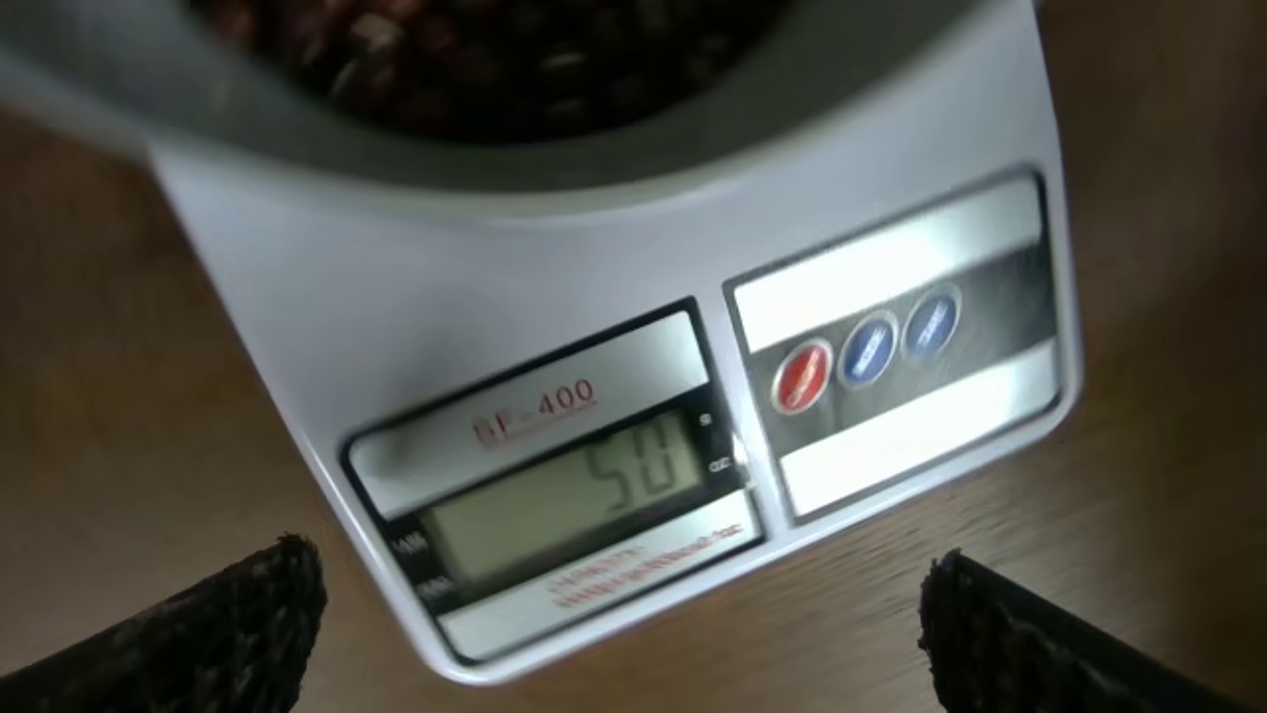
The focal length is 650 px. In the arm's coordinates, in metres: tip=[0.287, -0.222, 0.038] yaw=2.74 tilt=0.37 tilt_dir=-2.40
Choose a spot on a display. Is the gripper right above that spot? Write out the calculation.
Display: pixel (626, 472)
Going straight down, the gripper lands at: (605, 512)
Offset right in the picture: about 0.004 m
Offset up in the picture: about 0.007 m
Picture right, in the arm's axes = (cos(yaw), sin(yaw)) = (cos(2.74), sin(2.74)) = (-0.920, 0.391)
Picture up, in the arm's axes = (-sin(yaw), cos(yaw)) = (-0.391, -0.920)
Move = offset right * picture right + offset up * picture up = 0.004 * (-0.920, 0.391) + 0.007 * (-0.391, -0.920) = (-0.006, -0.005) m
Goal = tip + move = (0.287, -0.222) + (-0.006, -0.005) = (0.281, -0.227) m
Length of the move = sqrt((-0.006)^2 + (-0.005)^2) = 0.008 m
Lined up (within 0.02 m)? 0.008 < 0.02, so yes
